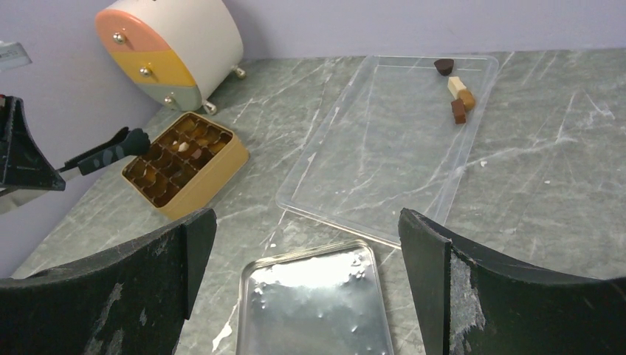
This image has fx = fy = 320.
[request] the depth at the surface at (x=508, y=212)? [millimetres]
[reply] I'd estimate 388 millimetres.
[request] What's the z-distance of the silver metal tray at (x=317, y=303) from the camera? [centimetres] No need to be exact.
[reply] Estimated at 39 centimetres.
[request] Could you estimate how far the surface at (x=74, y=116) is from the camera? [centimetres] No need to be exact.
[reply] The camera is 68 centimetres from the surface at (x=74, y=116).
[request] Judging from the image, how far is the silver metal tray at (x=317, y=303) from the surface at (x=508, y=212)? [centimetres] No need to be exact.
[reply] Straight line: 26 centimetres.
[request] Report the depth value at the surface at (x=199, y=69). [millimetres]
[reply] Maybe 631 millimetres.
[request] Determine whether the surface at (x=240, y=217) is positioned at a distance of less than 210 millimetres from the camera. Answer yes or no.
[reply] no
